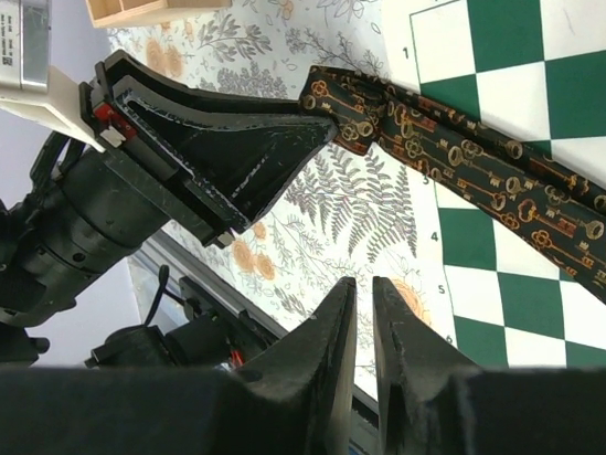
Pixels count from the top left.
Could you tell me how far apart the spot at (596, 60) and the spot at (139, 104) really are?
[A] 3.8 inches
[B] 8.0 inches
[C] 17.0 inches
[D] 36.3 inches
B

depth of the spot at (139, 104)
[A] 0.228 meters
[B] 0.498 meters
A

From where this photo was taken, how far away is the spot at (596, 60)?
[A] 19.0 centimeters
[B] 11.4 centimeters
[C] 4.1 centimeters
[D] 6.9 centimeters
A

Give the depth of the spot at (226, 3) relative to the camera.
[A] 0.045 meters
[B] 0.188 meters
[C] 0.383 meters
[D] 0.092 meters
C

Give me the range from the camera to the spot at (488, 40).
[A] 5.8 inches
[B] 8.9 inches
B

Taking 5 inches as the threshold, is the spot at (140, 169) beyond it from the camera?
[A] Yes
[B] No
A

